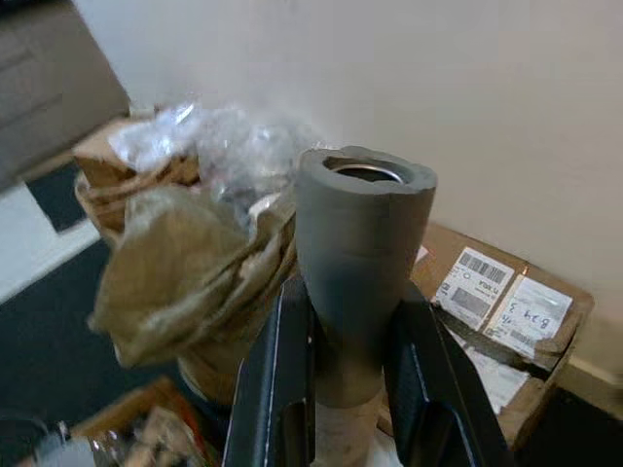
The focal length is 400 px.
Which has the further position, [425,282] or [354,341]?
[425,282]

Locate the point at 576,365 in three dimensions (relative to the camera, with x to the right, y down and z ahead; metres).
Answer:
(0.536, 0.270, 0.793)

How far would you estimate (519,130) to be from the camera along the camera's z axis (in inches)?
22.37

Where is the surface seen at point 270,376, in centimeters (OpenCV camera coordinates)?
(-0.7, 2.4, 6.7)

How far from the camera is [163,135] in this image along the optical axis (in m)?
1.136

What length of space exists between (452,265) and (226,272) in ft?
1.464

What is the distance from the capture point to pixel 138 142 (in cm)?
113.9

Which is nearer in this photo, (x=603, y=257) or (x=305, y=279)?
(x=305, y=279)

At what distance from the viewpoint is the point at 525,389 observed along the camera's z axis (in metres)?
0.606

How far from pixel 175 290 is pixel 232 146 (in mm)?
397

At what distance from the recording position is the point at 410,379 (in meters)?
0.071

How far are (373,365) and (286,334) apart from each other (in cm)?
2.7

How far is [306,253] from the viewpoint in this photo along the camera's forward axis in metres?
0.074

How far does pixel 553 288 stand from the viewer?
2.250 ft

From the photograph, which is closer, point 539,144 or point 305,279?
point 305,279

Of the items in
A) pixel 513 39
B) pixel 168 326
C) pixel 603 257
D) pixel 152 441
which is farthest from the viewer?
pixel 152 441

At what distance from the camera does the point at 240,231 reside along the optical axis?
2.844 feet

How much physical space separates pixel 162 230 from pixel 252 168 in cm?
25.3

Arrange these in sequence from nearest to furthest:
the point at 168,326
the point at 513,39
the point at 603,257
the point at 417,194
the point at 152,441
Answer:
1. the point at 417,194
2. the point at 513,39
3. the point at 603,257
4. the point at 168,326
5. the point at 152,441

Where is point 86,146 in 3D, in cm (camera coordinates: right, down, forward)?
(-67.3, -25.4, 118.5)

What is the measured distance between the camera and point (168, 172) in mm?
1057

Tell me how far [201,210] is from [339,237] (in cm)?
85.5

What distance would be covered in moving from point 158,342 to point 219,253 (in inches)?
8.26
